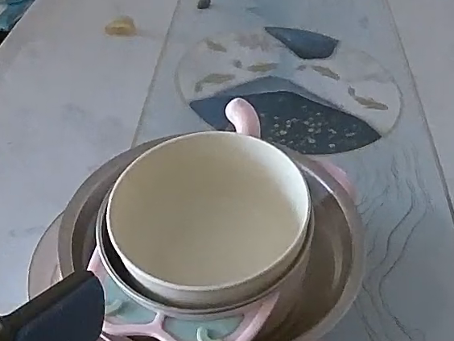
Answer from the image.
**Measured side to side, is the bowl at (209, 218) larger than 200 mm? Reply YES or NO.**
NO.

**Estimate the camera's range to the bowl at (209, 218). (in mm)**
332

